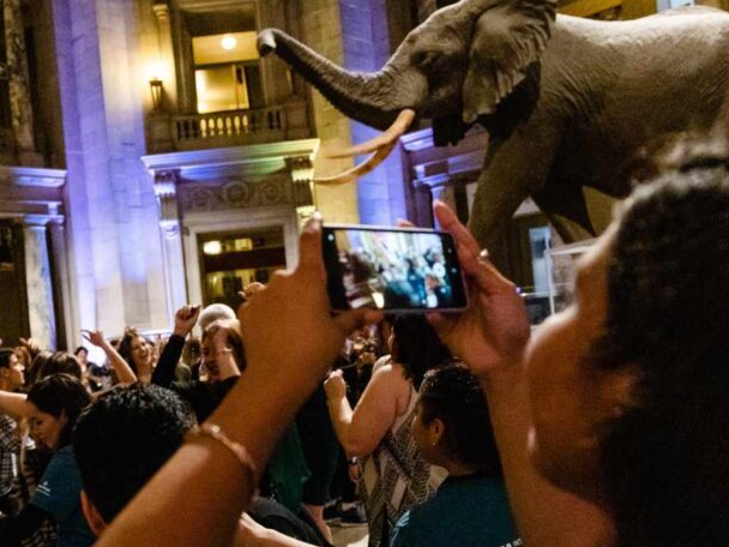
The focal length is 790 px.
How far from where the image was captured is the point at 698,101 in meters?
3.45

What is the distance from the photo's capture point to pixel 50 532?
2.71 metres

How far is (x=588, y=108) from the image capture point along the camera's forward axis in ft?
11.5

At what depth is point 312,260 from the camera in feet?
2.85

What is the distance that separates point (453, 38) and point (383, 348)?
2080 millimetres

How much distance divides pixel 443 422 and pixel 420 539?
315mm

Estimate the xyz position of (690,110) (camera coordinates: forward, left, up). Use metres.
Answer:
(3.46, -1.31, 0.66)

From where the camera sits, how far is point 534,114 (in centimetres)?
348

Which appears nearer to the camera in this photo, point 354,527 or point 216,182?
point 354,527

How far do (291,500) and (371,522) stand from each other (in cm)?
96

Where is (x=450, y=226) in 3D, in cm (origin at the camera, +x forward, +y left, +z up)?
(134, -14, 8)

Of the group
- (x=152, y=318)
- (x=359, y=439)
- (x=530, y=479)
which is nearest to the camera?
(x=530, y=479)

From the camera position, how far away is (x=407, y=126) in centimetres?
351

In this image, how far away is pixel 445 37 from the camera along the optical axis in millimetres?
3672

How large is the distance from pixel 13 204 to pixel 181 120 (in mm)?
4148

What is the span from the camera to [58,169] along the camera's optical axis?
17411 millimetres

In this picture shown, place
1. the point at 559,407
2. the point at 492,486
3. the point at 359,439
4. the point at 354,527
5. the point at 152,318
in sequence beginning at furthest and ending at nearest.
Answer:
the point at 152,318, the point at 354,527, the point at 359,439, the point at 492,486, the point at 559,407

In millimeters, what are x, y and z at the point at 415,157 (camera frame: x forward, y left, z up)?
(17767, -1072, 2517)

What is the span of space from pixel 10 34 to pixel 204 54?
4.39 m

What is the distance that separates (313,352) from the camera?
2.65 feet

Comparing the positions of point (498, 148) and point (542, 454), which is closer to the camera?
point (542, 454)

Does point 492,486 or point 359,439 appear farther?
point 359,439

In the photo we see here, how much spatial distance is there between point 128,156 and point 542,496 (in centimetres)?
1671
